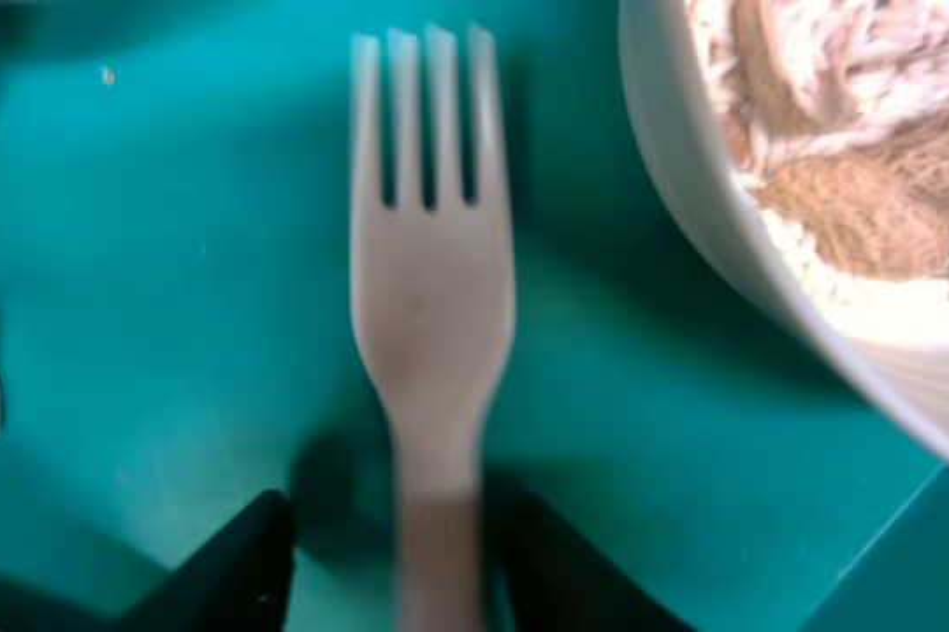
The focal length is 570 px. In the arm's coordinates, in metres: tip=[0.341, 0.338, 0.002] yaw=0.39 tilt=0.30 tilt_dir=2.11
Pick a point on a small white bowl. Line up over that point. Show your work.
Small white bowl: at (916, 371)
Spot straight below the gripper: (396, 513)
Offset right in the image ~ 0.070 m
Offset up in the image ~ 0.029 m
Image right, in the arm's axes = (cos(yaw), sin(yaw)) = (cos(0.39), sin(0.39)) = (0.925, 0.380)
Image up, in the arm's axes = (-sin(yaw), cos(yaw)) = (-0.380, 0.925)
Move = offset right * image right + offset up * image up = 0.070 * (0.925, 0.380) + 0.029 * (-0.380, 0.925) = (0.054, 0.053) m
New position = tip + move = (0.341, 0.338) + (0.054, 0.053) = (0.395, 0.391) m
Length of the move = sqrt(0.054**2 + 0.053**2) = 0.076 m
Lined up already (within 0.02 m)? 0.076 >= 0.02, so no
